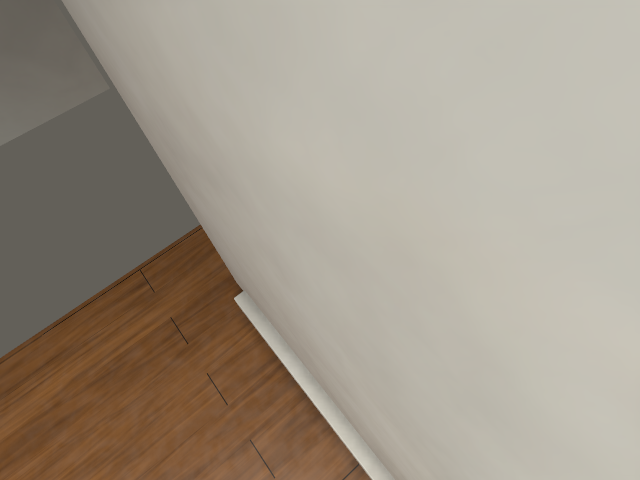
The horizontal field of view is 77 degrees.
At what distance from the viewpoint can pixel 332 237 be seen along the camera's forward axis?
27.1cm

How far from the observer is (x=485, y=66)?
96 mm

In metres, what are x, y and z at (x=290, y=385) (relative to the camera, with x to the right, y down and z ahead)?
(-0.103, 0.507, 1.411)

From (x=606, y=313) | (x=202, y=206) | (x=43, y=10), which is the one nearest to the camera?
(x=606, y=313)

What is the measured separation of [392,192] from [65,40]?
2516 millimetres

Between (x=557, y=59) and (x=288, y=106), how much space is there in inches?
5.43

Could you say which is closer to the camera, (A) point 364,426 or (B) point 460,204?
(B) point 460,204

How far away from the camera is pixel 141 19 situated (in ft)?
1.080

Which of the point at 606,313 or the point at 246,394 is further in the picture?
the point at 246,394

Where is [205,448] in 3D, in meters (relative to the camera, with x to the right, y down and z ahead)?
(-0.377, 0.686, 1.332)

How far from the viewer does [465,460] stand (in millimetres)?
347

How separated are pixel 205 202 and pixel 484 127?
2.343 feet

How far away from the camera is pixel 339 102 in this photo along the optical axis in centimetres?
16.0

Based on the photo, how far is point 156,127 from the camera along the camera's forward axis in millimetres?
681

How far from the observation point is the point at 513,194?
114 mm

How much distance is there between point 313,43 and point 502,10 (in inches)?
3.15

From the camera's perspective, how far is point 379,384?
17.96 inches

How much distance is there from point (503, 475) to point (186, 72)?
37.8cm

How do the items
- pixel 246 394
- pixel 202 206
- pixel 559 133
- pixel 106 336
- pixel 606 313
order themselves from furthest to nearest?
pixel 106 336 → pixel 246 394 → pixel 202 206 → pixel 606 313 → pixel 559 133

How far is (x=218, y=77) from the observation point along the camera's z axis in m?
0.261

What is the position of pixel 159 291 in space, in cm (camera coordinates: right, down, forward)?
(-65.2, 20.9, 164.5)

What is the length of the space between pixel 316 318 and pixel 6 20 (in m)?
2.251
